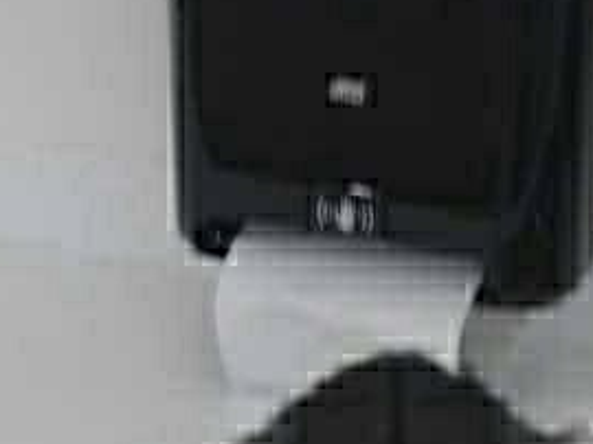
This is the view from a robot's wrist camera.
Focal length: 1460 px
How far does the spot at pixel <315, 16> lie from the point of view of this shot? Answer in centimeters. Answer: 93.9 cm.
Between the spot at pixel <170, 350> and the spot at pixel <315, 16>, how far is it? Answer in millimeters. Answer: 304 mm.
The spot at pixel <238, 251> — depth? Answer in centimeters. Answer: 102.6 cm.
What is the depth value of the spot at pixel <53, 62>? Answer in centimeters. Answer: 122.9 cm.
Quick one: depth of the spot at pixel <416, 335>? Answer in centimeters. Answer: 95.9 cm.
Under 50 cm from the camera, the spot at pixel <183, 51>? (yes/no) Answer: No.
